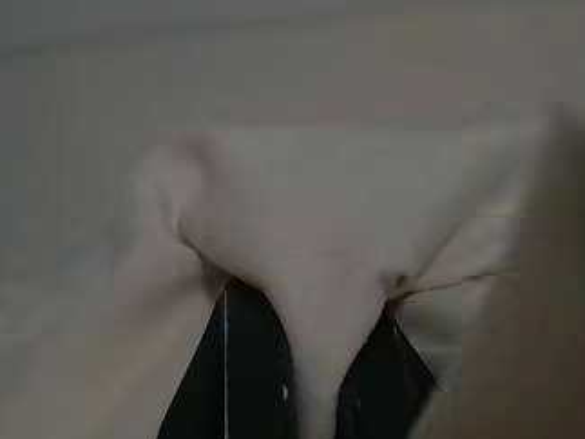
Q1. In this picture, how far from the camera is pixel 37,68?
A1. About 90.8 centimetres.

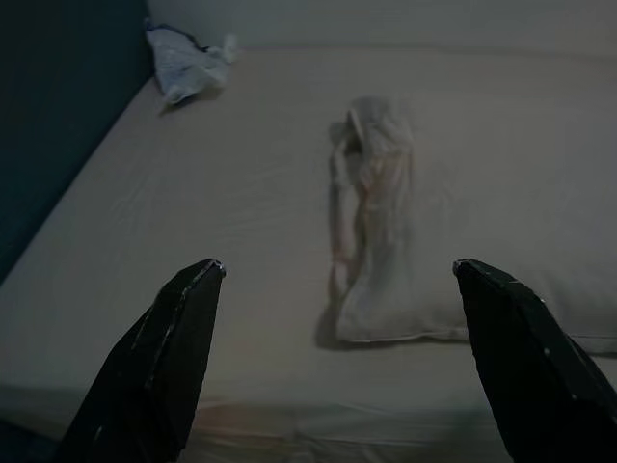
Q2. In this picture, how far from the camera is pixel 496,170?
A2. About 43.1 centimetres.

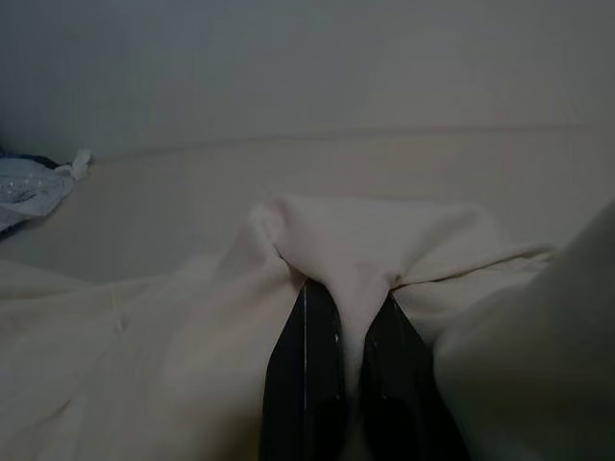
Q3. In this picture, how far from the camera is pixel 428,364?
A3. About 6.9 centimetres.

